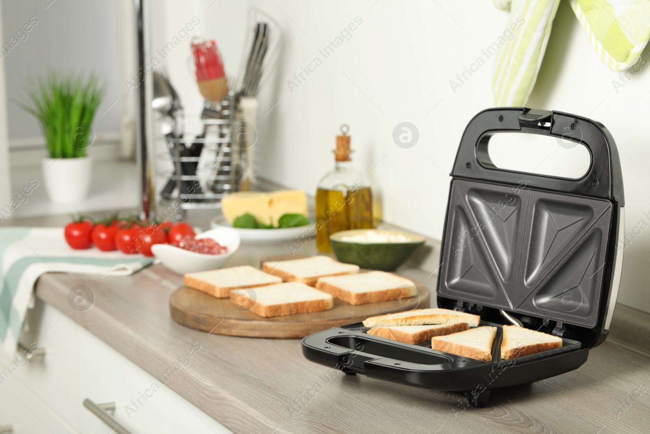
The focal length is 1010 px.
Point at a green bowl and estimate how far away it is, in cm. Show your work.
Position in the image: (373, 249)
Opposite edges: (331, 247), (421, 245)
Size in the image = √((421 − 331)² + (247 − 245)²) = 90 px
Physical size ≈ 12.1 cm
Distance = focal length × physical size / size in the image = 1010 × 12.1 / 90 = 135.8 cm
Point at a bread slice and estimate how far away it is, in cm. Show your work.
Position in the image: (423, 318)
Opposite edges: (363, 322), (480, 317)
Size in the image = √((480 − 363)² + (322 − 317)²) = 117 px
Physical size ≈ 12.7 cm
Distance = focal length × physical size / size in the image = 1010 × 12.7 / 117 = 109.6 cm
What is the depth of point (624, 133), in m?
1.15
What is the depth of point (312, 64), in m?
1.68
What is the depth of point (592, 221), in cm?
105.7
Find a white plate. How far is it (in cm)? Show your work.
Position in the image: (267, 233)
Opposite edges: (210, 226), (313, 234)
Size in the image = √((313 − 210)² + (234 − 226)²) = 103 px
Physical size ≈ 15.6 cm
Distance = focal length × physical size / size in the image = 1010 × 15.6 / 103 = 153.0 cm
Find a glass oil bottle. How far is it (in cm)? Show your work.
Position in the image: (343, 197)
Opposite edges: (331, 250), (349, 128)
Size in the image = √((349 − 331)² + (250 − 128)²) = 123 px
Physical size ≈ 18.0 cm
Distance = focal length × physical size / size in the image = 1010 × 18.0 / 123 = 147.8 cm
